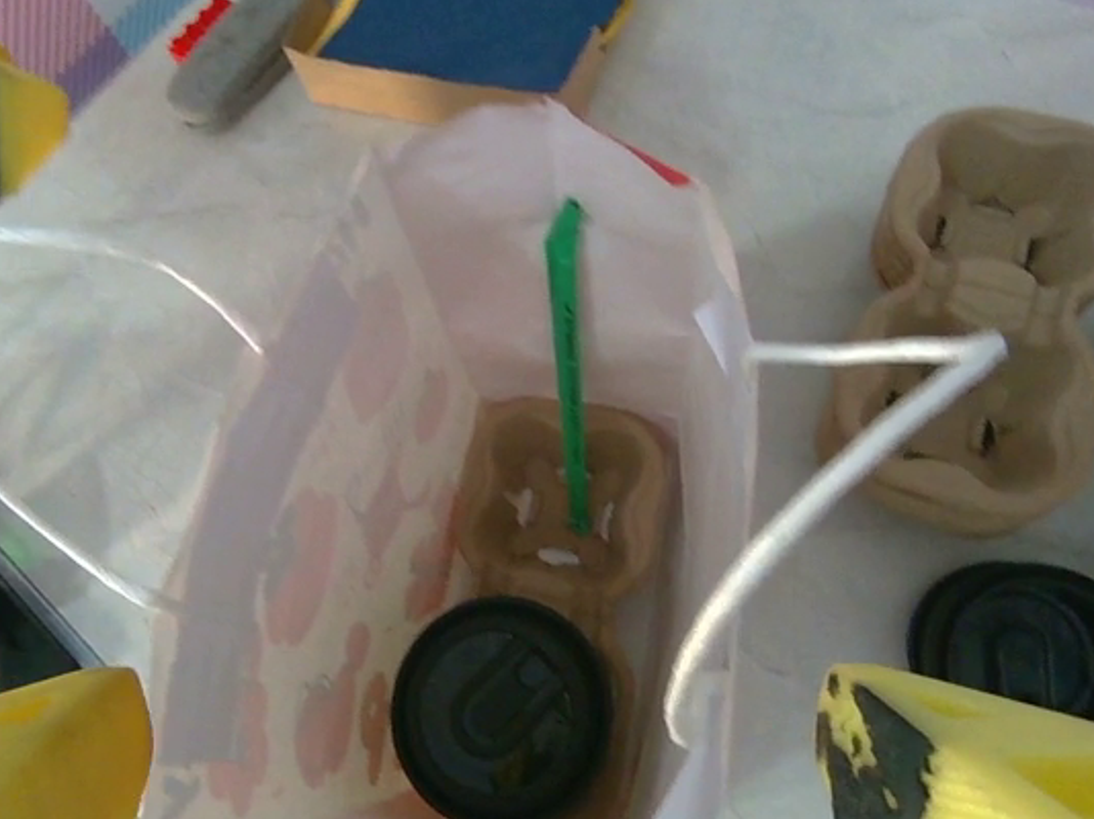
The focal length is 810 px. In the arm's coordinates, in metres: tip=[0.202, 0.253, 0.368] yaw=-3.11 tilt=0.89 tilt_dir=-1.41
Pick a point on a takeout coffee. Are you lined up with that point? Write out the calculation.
Takeout coffee: at (502, 713)
Spot straight below the gripper: (579, 744)
Error right in the picture ≈ -0.029 m
Error up in the picture ≈ 0.011 m
Picture right, in the arm's axes = (cos(yaw), sin(yaw)) = (cos(-3.11), sin(-3.11)) = (-1.000, -0.032)
Picture up, in the arm's axes = (-sin(yaw), cos(yaw)) = (0.032, -1.000)
Move = error right * picture right + error up * picture up = -0.029 * (-1.000, -0.032) + 0.011 * (0.032, -1.000) = (0.029, -0.010) m
Goal = tip + move = (0.202, 0.253) + (0.029, -0.010) = (0.231, 0.243) m
Distance to move = sqrt(0.029^2 + (-0.010)^2) = 0.031 m
Lined up (within 0.02 m)? 0.031 >= 0.02, so no
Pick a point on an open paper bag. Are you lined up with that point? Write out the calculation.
Open paper bag: at (334, 443)
Spot straight below the gripper: (579, 744)
Error right in the picture ≈ -0.077 m
Error up in the picture ≈ 0.099 m
Picture right, in the arm's axes = (cos(yaw), sin(yaw)) = (cos(-3.11), sin(-3.11)) = (-1.000, -0.032)
Picture up, in the arm's axes = (-sin(yaw), cos(yaw)) = (0.032, -1.000)
Move = error right * picture right + error up * picture up = -0.077 * (-1.000, -0.032) + 0.099 * (0.032, -1.000) = (0.080, -0.097) m
Goal = tip + move = (0.202, 0.253) + (0.080, -0.097) = (0.282, 0.156) m
Distance to move = sqrt(0.080^2 + (-0.097)^2) = 0.126 m
Lined up (within 0.02 m)? 0.126 >= 0.02, so no
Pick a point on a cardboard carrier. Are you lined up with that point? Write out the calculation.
Cardboard carrier: at (529, 494)
Spot straight below the gripper: (579, 744)
Error right in the picture ≈ -0.026 m
Error up in the picture ≈ 0.135 m
Picture right, in the arm's axes = (cos(yaw), sin(yaw)) = (cos(-3.11), sin(-3.11)) = (-1.000, -0.032)
Picture up, in the arm's axes = (-sin(yaw), cos(yaw)) = (0.032, -1.000)
Move = error right * picture right + error up * picture up = -0.026 * (-1.000, -0.032) + 0.135 * (0.032, -1.000) = (0.030, -0.134) m
Goal = tip + move = (0.202, 0.253) + (0.030, -0.134) = (0.232, 0.119) m
Distance to move = sqrt(0.030^2 + (-0.134)^2) = 0.137 m
Lined up (within 0.02 m)? 0.137 >= 0.02, so no
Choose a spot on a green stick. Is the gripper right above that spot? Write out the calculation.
Green stick: at (570, 371)
Spot straight below the gripper: (579, 744)
Error right in the picture ≈ 0.007 m
Error up in the picture ≈ 0.149 m
Picture right, in the arm's axes = (cos(yaw), sin(yaw)) = (cos(-3.11), sin(-3.11)) = (-1.000, -0.032)
Picture up, in the arm's axes = (-sin(yaw), cos(yaw)) = (0.032, -1.000)
Move = error right * picture right + error up * picture up = 0.007 * (-1.000, -0.032) + 0.149 * (0.032, -1.000) = (-0.002, -0.149) m
Goal = tip + move = (0.202, 0.253) + (-0.002, -0.149) = (0.200, 0.104) m
Distance to move = sqrt((-0.002)^2 + (-0.149)^2) = 0.149 m
Lined up (within 0.02 m)? 0.149 >= 0.02, so no
